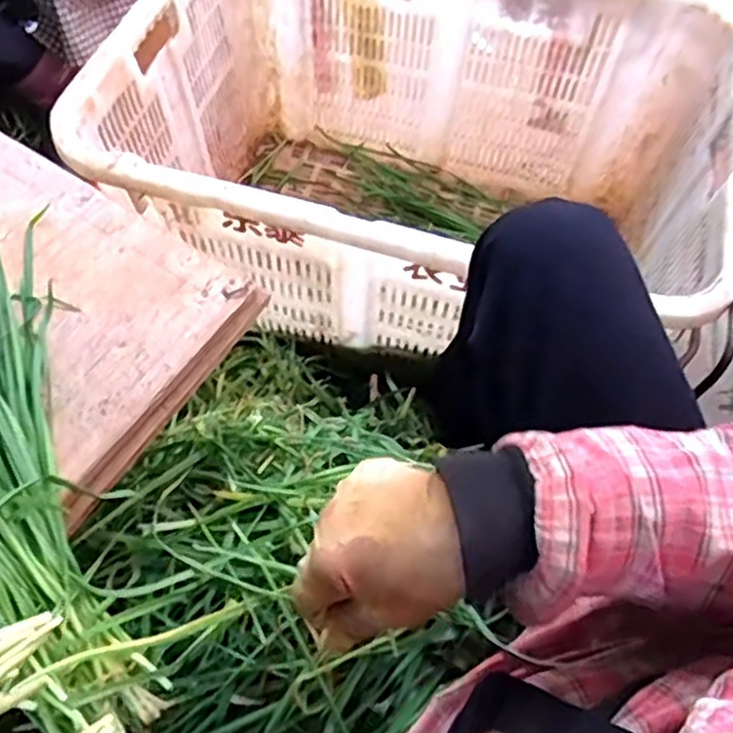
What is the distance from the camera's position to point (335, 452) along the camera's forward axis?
585 millimetres

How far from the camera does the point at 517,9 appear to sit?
2.778ft

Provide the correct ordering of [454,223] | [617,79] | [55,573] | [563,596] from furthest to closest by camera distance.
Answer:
[454,223]
[617,79]
[55,573]
[563,596]

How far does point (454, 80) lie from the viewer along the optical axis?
96.7 cm

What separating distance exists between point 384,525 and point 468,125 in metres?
0.819

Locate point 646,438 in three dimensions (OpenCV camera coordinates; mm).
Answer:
(141, 36, 369)

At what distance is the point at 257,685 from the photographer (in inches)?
21.37

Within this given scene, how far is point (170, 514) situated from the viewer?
23.36 inches

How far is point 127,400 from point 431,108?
2.316ft

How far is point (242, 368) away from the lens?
2.680ft

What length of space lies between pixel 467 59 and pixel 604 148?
0.240 meters

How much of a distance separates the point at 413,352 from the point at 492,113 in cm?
41.3

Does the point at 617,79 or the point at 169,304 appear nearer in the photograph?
the point at 169,304

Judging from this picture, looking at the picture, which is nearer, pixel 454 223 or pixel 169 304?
pixel 169 304

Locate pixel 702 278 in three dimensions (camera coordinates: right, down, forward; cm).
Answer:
(30.9, -8.2, 66.5)

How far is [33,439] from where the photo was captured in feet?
1.528

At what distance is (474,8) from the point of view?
862 millimetres

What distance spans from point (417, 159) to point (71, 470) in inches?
30.99

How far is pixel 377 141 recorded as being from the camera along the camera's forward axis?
1.087 m

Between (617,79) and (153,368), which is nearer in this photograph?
(153,368)

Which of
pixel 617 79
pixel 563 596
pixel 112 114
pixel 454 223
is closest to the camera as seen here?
pixel 563 596

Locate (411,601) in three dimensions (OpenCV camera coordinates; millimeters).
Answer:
(21, 110, 341)

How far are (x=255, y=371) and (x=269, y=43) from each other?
1.663ft
